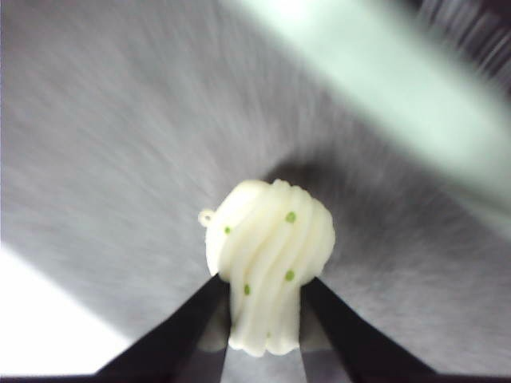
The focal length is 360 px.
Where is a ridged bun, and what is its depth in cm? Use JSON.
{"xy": [271, 272], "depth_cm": 10.2}
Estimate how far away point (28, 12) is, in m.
0.145
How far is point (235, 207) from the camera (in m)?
0.113
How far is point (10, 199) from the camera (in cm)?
16.3
